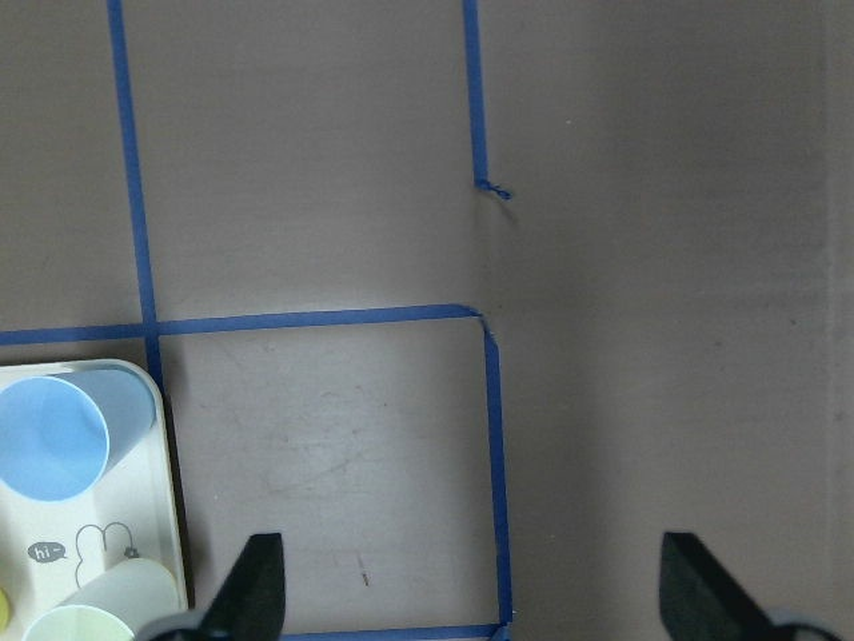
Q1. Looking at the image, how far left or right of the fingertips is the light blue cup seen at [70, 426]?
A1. 263 mm left

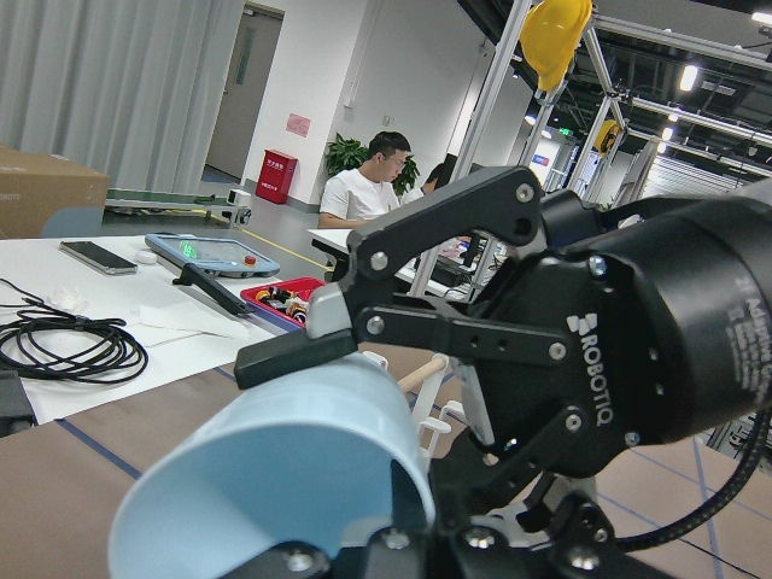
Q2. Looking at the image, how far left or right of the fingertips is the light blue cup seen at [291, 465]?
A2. 46 mm left

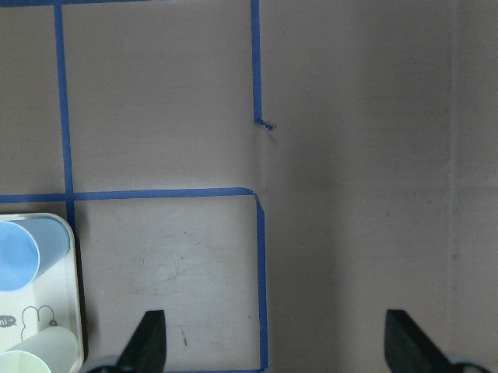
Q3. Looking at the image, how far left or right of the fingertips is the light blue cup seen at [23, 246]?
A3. 296 mm left

